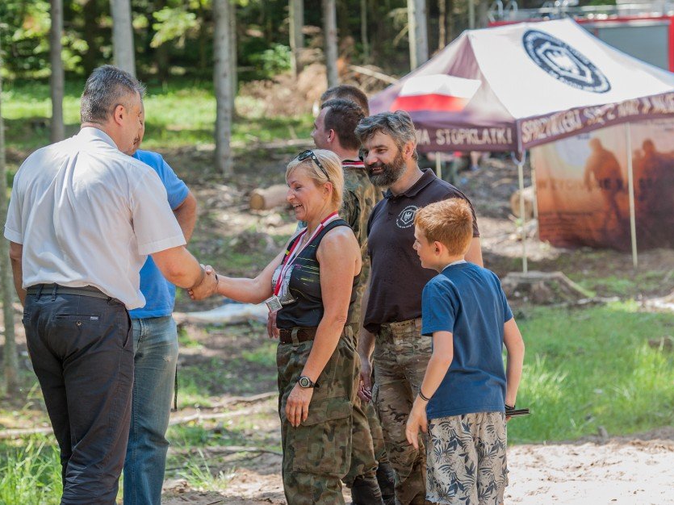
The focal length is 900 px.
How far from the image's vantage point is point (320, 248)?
11.7ft

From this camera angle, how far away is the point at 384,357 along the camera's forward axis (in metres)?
4.20

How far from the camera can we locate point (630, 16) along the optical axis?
19.3 metres

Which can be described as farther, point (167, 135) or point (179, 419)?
point (167, 135)

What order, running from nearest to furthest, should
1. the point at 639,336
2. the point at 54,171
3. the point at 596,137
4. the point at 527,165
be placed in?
the point at 54,171
the point at 639,336
the point at 596,137
the point at 527,165

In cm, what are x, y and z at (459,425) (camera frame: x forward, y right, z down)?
(345, 47, 66)

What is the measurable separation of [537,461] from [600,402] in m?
1.59

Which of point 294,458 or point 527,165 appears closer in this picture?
point 294,458

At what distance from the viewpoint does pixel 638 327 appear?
9042 mm

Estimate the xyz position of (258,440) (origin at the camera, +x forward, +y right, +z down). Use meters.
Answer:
(6.55, -0.57, 1.36)

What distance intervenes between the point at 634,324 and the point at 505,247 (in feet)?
16.3

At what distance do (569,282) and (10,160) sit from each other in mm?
11976

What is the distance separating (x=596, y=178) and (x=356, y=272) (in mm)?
10615

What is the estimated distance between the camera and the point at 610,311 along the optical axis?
9847mm

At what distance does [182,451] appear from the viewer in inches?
243

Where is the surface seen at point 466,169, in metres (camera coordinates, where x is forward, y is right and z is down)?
(20.37, 2.95, -1.88)

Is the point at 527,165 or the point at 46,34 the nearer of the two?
the point at 527,165

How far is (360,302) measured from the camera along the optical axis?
13.8 feet

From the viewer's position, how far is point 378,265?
4196 mm

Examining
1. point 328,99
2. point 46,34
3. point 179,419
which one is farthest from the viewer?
point 46,34

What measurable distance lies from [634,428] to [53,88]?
12583mm

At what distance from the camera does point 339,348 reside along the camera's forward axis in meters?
3.66

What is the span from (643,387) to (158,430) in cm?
459
